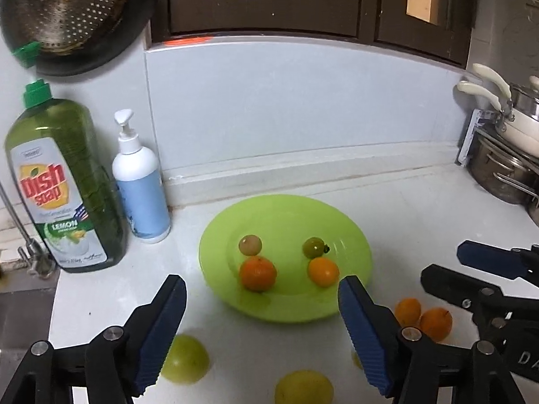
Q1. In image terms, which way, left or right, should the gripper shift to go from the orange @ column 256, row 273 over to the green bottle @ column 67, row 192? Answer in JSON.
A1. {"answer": "left"}

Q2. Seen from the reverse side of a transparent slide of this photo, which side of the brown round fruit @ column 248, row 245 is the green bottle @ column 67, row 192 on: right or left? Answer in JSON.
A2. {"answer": "right"}

